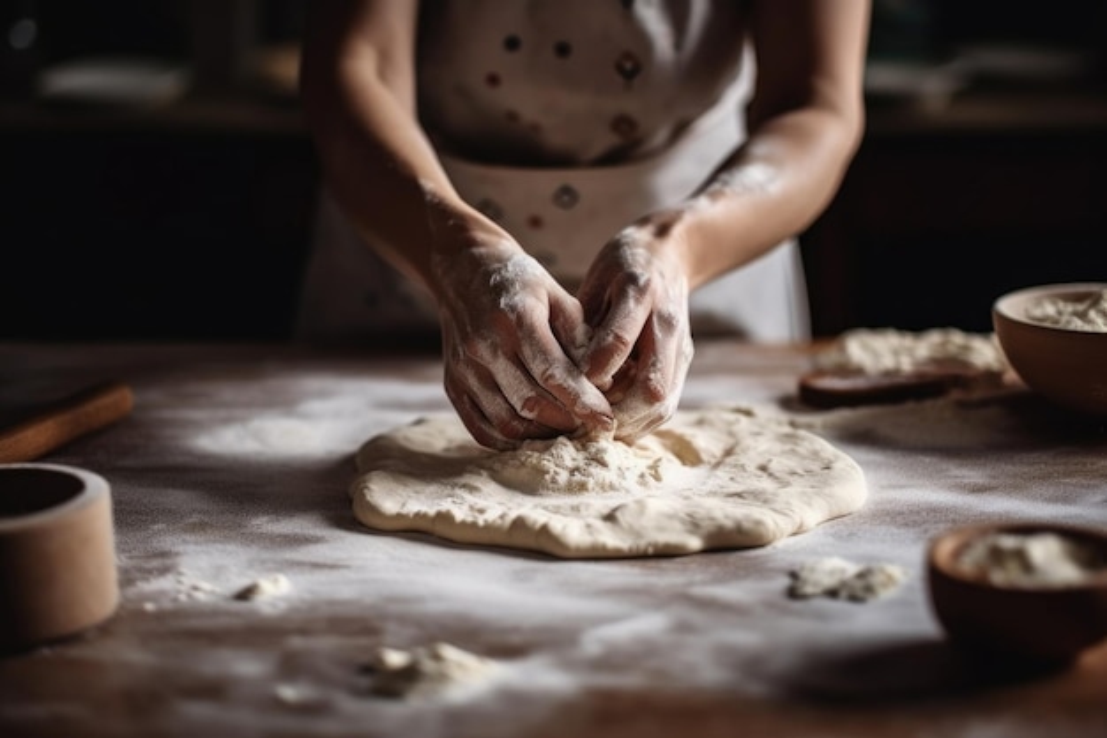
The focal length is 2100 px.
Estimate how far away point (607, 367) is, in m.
1.315
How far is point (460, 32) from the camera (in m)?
1.693
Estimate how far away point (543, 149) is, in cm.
171.2
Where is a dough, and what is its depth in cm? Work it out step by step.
Pixel: (609, 487)
Endpoints: (351, 491), (863, 484)
Size in pixels = √((863 − 351)² + (491 − 484)²) = 512 px
True size ≈ 32.0 cm
Distance from the camera = focal length × true size ÷ size in pixels = 2100 × 32.0 ÷ 512 = 131.2 cm
